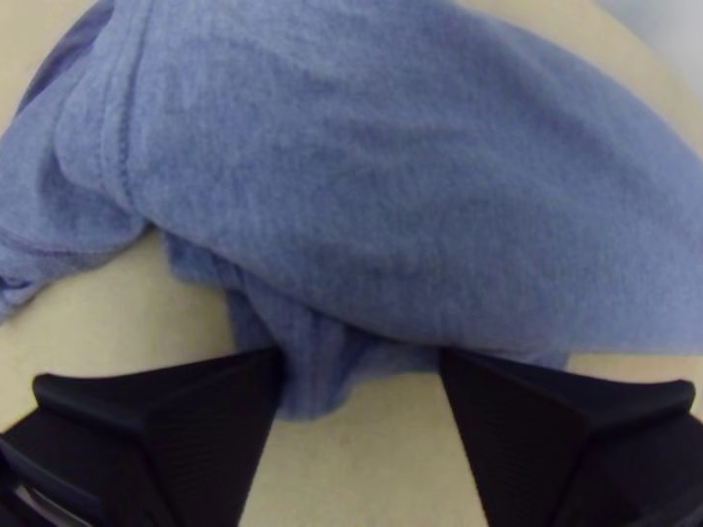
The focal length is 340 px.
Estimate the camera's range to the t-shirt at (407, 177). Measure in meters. 0.111 m
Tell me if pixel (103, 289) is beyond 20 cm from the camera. no
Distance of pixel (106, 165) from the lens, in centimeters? 9.5 cm
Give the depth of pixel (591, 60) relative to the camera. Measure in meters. 0.174 m
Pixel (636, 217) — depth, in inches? 5.2 in
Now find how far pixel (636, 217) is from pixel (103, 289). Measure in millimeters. 248 mm
